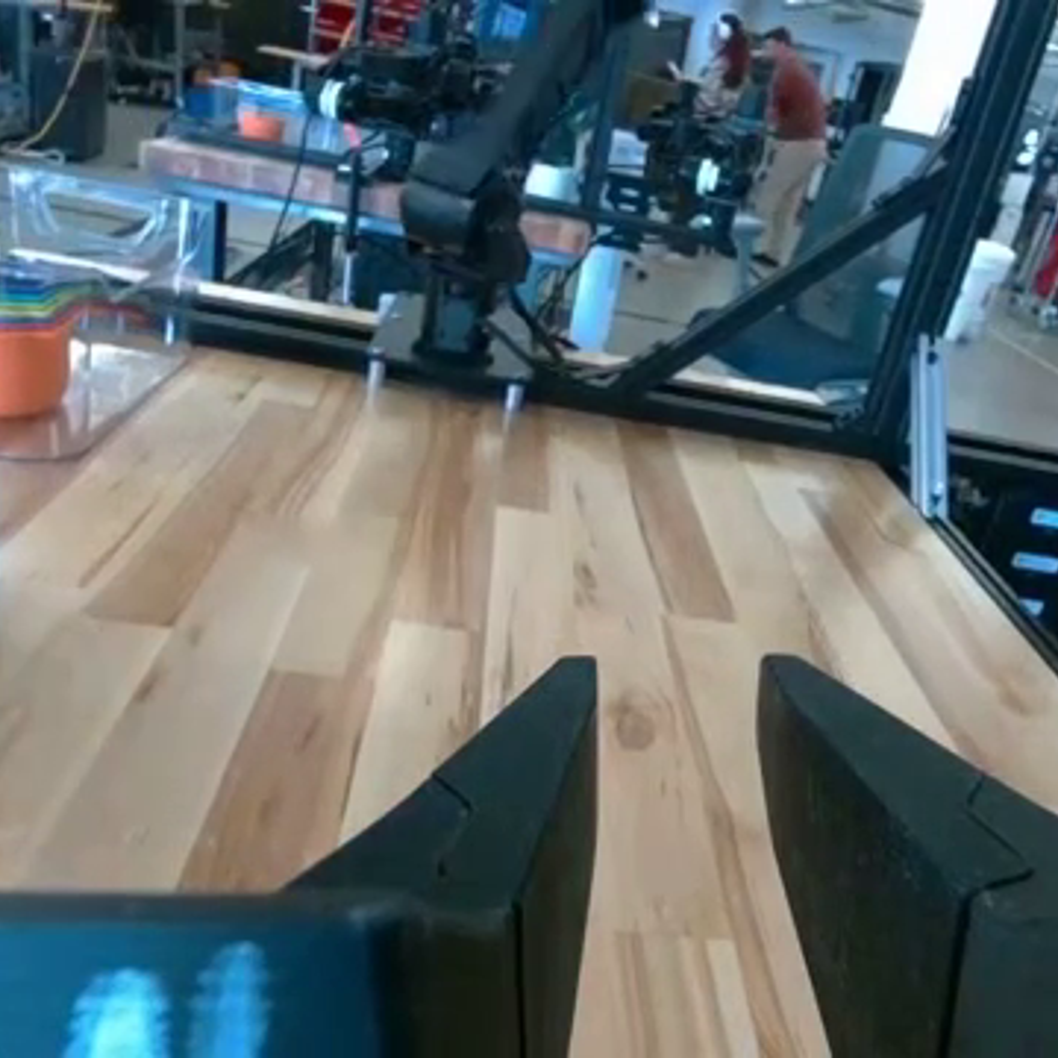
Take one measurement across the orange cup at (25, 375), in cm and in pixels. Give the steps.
Physical size ≈ 5.1 cm
Opposite edges: (22, 327), (28, 415)
Size in pixels = √((28 − 22)² + (415 − 327)²) = 88 px
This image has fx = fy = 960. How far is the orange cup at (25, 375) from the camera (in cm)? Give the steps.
Distance = focal length × physical size ÷ size in pixels = 960 × 5.1 ÷ 88 = 55.6 cm
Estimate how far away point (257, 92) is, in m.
1.917
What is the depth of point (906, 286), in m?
0.752
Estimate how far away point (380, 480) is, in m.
0.575
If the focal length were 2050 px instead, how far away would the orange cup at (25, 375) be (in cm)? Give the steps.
Distance = focal length × physical size ÷ size in pixels = 2050 × 5.1 ÷ 88 = 118.8 cm
